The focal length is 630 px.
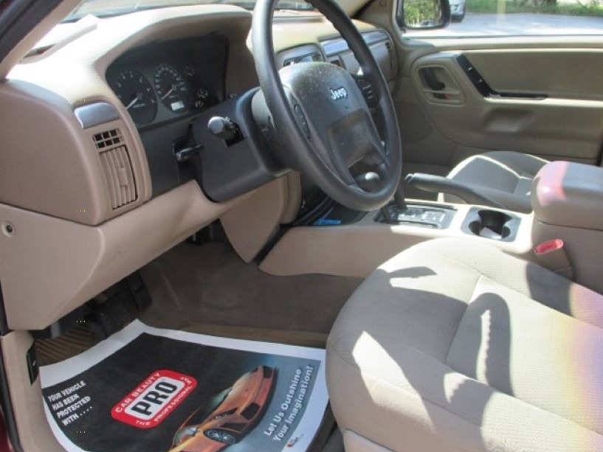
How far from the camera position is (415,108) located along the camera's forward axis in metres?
2.89

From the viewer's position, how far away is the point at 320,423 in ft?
4.91

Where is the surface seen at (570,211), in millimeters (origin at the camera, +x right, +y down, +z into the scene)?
(655, -34, 1519)

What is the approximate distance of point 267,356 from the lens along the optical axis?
1743 millimetres

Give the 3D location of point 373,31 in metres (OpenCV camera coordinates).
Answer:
(0.31, -0.83, 2.69)

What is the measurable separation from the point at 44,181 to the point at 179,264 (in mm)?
898

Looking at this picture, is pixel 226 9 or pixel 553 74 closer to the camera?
pixel 226 9

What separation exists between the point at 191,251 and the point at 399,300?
0.91 meters

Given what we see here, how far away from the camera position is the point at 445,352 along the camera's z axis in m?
1.16

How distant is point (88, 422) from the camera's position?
59.7 inches

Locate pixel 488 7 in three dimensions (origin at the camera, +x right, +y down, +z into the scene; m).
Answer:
(0.84, -0.98, 2.81)

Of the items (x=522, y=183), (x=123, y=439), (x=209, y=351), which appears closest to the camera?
(x=123, y=439)

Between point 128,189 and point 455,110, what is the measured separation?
6.36 ft

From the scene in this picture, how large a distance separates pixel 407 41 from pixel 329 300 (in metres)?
1.50

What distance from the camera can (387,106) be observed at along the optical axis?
4.92 ft

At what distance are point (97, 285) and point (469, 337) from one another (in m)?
0.76

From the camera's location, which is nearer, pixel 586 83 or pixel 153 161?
pixel 153 161

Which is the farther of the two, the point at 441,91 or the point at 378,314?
the point at 441,91

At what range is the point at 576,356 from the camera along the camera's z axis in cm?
115

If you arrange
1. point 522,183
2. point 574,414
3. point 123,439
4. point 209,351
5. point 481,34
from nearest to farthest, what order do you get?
point 574,414
point 123,439
point 209,351
point 522,183
point 481,34

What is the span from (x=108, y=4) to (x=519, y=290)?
122 cm

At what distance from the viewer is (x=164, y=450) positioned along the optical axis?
1.43m

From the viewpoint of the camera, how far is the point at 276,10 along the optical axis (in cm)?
237
